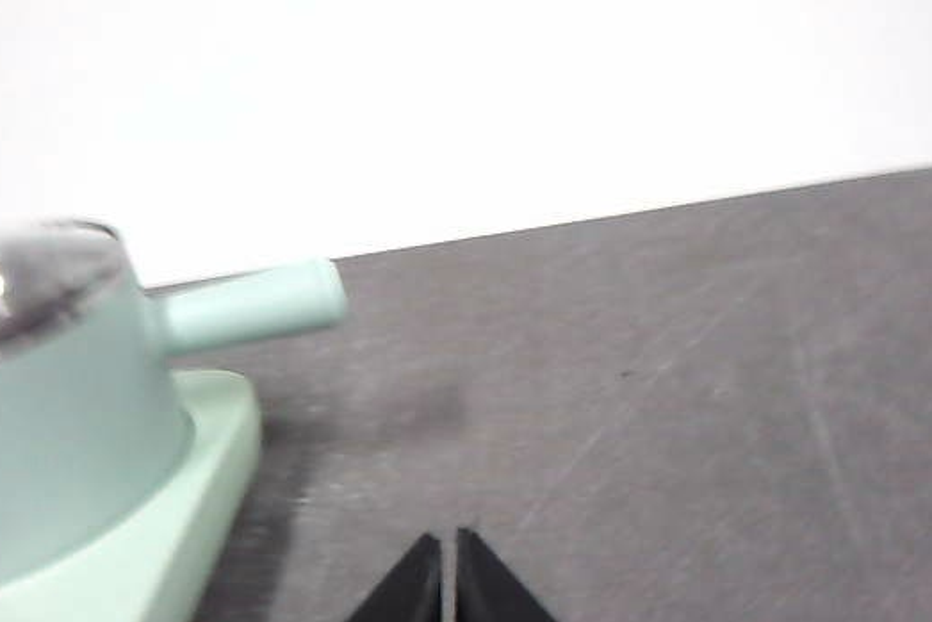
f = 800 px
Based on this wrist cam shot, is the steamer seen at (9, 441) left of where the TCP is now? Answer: yes
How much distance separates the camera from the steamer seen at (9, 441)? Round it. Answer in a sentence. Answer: In camera coordinates, the steamer seen at (9, 441) has a depth of 28 centimetres.
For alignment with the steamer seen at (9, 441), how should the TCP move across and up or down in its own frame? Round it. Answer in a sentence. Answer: To center the steamer seen at (9, 441) on the tool axis, the gripper moves 15 centimetres to the left and 5 centimetres down.
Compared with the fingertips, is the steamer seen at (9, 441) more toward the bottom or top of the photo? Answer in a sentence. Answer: The steamer seen at (9, 441) is nearer the top of the photo than the fingertips.
